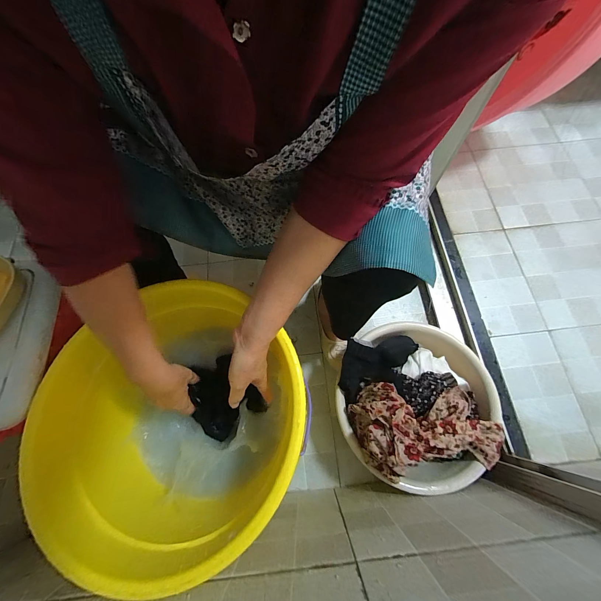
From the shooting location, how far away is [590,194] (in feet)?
2.79

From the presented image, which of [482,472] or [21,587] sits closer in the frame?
[21,587]

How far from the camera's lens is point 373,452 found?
0.48 metres

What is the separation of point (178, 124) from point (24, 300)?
1.216ft

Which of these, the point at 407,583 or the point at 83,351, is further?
the point at 83,351

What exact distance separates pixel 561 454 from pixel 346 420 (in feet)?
1.62

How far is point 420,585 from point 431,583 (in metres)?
0.01

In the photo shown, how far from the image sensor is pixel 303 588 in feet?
0.96

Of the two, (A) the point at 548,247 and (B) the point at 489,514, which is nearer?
(B) the point at 489,514

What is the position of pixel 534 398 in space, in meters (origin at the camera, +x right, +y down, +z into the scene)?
(0.549, 0.230, 0.634)

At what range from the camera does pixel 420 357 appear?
0.57 meters

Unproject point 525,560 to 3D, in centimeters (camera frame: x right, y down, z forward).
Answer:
(25.2, 29.2, 30.3)

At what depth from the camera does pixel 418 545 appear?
35.1 centimetres

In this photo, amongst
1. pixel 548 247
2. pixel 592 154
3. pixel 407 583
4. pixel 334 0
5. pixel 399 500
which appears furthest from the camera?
pixel 592 154

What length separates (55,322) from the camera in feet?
1.36

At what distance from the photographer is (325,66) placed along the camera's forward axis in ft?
0.56

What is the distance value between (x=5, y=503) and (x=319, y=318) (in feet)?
2.30

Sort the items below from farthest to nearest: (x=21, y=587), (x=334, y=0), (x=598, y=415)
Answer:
(x=598, y=415)
(x=21, y=587)
(x=334, y=0)

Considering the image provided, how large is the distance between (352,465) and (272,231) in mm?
540

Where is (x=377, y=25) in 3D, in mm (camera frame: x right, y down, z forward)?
(44, -158, 156)

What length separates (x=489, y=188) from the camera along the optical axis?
2.819 ft

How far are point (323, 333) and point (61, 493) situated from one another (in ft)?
1.77

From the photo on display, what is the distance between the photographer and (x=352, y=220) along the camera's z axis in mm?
286
